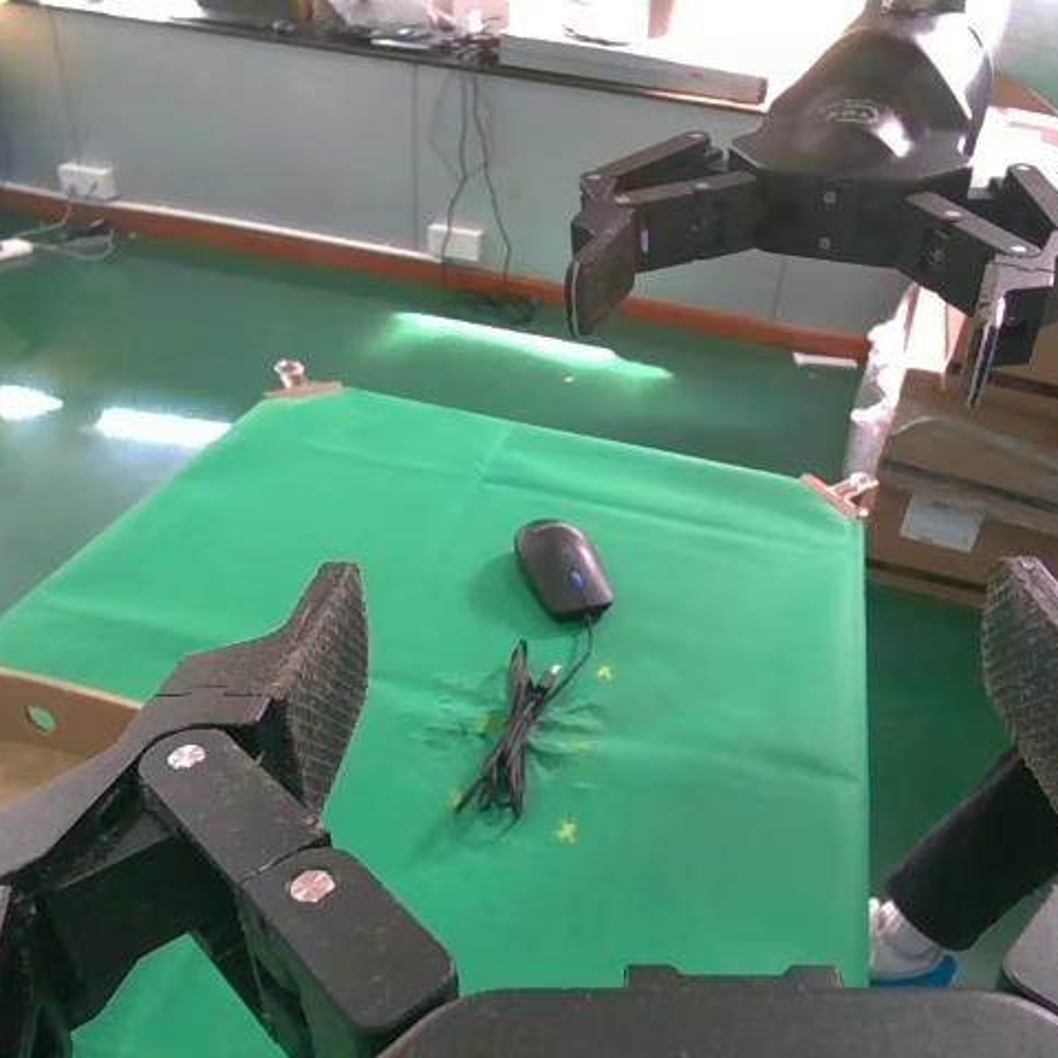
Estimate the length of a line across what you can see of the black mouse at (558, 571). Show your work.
True size ≈ 5.8 cm
Edge pixels: (529, 584), (598, 556)
Size in pixels = √((598 - 529)² + (584 - 556)²) = 74 px
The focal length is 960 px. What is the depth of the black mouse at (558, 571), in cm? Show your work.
Distance = focal length · true size / size in pixels = 960 · 5.8 / 74 = 75.2 cm
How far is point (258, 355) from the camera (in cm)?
255.3
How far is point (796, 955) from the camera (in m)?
0.499
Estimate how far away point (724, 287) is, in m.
2.902
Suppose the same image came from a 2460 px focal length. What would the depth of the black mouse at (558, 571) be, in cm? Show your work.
Distance = focal length · true size / size in pixels = 2460 · 5.8 / 74 = 192.8 cm
